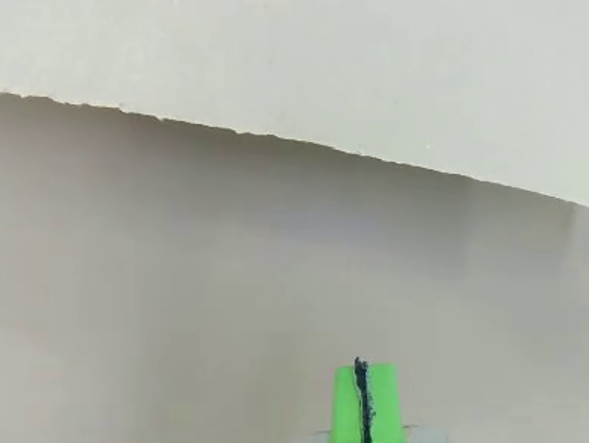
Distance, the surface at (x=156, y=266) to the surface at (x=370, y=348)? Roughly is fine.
~13 cm
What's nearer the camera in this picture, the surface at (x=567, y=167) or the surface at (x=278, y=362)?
The surface at (x=567, y=167)
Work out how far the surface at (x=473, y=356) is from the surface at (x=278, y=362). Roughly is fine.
~12 cm
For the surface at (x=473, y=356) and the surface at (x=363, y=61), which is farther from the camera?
The surface at (x=473, y=356)
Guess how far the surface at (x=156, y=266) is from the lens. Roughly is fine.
~28 cm
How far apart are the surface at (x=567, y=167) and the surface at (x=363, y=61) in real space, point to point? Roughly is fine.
~9 cm
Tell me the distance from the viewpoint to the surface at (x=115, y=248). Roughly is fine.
~28 cm
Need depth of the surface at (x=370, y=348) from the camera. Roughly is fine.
~30 cm
